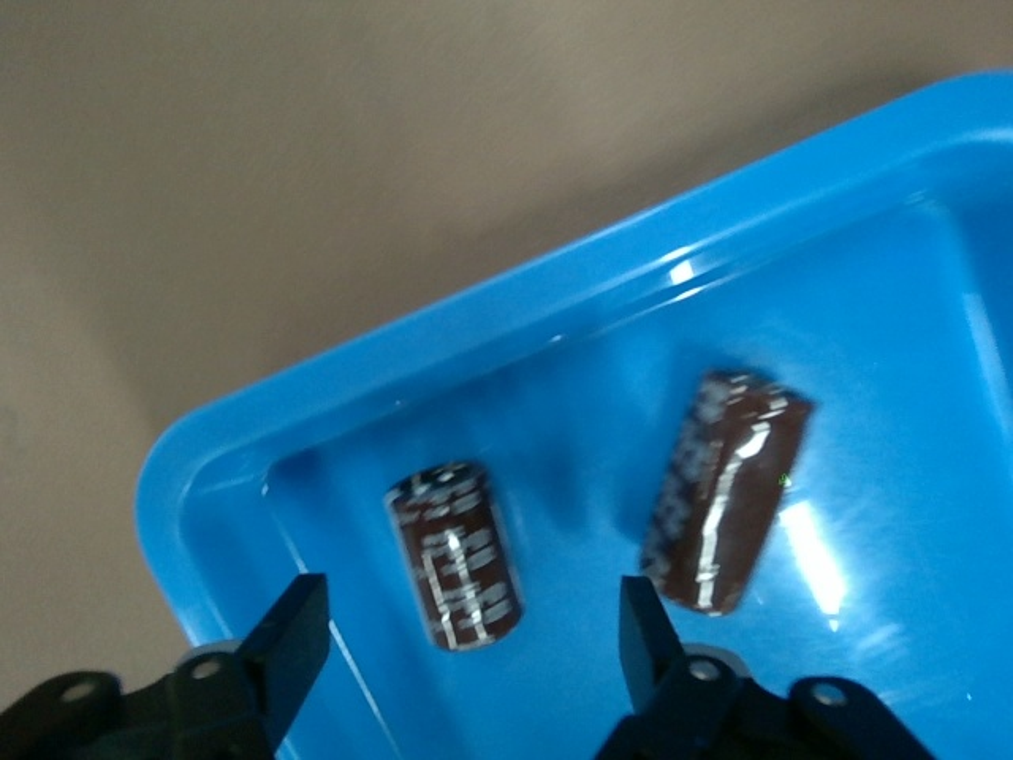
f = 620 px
If the blue tray at [842, 268] were pushed directly away from the centre of the photo, which way would it move in the image, right or left?
right
Sweeping your eyes across from the left edge, would the blue tray at [842, 268] be seen before or after the midpoint?
after
